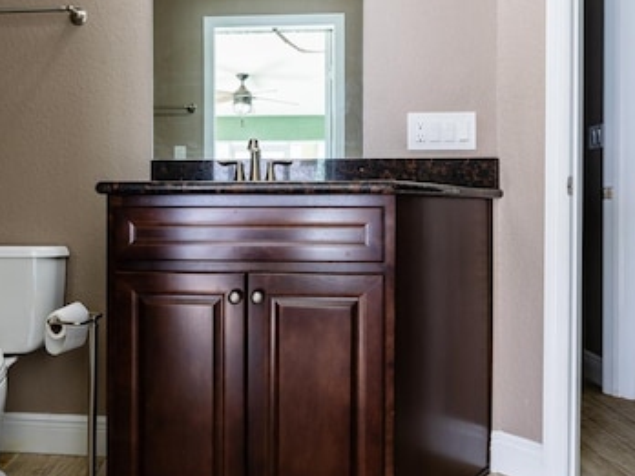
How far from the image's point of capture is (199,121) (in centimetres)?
197

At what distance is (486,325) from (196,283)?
956 mm

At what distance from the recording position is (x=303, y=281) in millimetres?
1414

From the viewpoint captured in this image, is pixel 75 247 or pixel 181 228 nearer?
pixel 181 228

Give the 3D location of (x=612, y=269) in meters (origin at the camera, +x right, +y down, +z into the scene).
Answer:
(1.22, 0.13, 2.83)

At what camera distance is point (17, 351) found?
175 centimetres

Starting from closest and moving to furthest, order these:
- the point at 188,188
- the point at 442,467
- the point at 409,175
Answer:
1. the point at 188,188
2. the point at 442,467
3. the point at 409,175

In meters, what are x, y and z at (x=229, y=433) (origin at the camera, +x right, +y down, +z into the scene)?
(-0.21, 0.45, 1.42)

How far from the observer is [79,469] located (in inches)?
73.2

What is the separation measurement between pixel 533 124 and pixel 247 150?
2.77 feet

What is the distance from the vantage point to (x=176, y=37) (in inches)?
76.6

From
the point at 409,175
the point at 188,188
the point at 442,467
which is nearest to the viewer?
the point at 188,188

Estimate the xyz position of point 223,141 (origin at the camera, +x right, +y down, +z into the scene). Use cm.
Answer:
(-31, -31, 197)

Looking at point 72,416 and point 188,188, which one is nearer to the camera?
point 188,188

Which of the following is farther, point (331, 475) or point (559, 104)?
point (559, 104)

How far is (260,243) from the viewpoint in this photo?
1412 mm

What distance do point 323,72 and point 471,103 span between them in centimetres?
47

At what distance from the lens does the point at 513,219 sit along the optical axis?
194cm

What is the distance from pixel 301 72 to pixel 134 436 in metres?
1.21

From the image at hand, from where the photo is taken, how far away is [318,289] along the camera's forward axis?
1.42 metres

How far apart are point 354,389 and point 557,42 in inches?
43.9

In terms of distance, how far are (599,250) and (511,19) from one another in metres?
1.49

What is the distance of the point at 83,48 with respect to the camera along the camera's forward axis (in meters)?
1.91
